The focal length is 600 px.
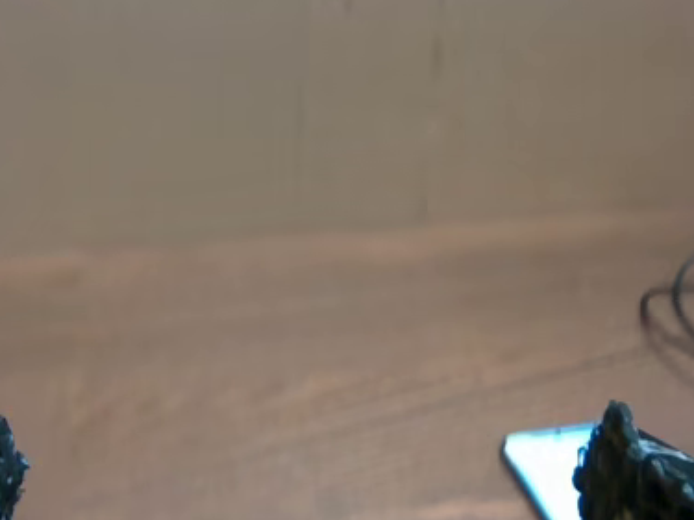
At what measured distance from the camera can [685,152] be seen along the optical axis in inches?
30.08

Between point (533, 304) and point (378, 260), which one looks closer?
point (533, 304)

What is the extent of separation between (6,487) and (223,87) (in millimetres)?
530

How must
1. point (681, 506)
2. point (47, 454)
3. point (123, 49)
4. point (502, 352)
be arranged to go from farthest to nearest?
point (123, 49)
point (502, 352)
point (47, 454)
point (681, 506)

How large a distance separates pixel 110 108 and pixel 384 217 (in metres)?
0.31

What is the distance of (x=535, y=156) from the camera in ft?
2.32

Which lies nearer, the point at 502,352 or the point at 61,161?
the point at 502,352

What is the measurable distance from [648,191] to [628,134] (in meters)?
0.09

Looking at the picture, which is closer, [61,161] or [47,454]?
[47,454]

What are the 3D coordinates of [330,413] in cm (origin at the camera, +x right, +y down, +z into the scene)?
(-1.2, 10.0, 39.9)

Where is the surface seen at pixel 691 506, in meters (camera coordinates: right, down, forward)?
(0.042, 0.030, 0.076)

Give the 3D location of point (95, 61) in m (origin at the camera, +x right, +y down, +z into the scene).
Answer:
(-0.233, -0.183, 0.534)

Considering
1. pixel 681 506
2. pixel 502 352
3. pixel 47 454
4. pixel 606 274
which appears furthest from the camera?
pixel 606 274

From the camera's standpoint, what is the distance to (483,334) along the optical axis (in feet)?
1.62

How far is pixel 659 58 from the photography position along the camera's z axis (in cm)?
69.8

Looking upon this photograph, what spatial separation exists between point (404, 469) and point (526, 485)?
0.07 m

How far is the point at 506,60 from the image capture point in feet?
2.12

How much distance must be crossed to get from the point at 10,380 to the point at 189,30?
34.1 centimetres

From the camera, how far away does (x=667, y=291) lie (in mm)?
576

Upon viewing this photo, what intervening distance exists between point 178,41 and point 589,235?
1.585ft

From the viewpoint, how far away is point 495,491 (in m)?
0.35

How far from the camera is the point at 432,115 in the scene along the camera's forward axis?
0.65 meters

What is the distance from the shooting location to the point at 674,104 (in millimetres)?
730
